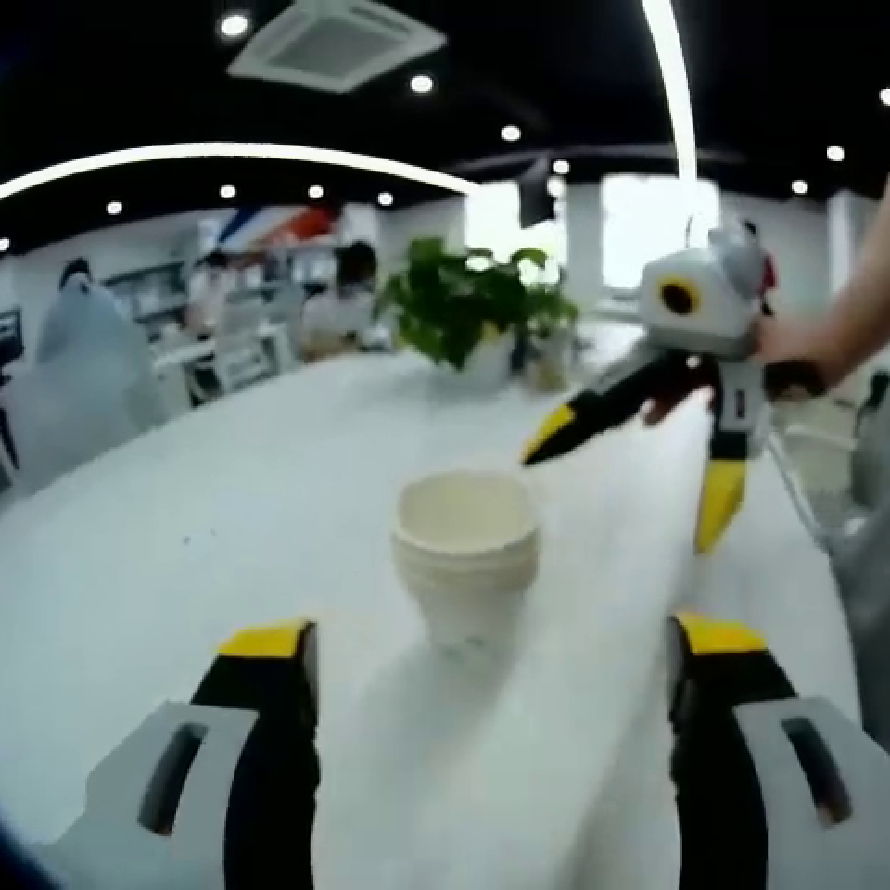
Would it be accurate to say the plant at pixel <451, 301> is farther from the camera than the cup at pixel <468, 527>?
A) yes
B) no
A
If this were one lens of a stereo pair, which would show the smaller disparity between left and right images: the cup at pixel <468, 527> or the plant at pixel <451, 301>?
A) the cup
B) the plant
B
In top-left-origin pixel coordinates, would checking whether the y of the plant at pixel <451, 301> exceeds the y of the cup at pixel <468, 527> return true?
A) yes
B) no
B
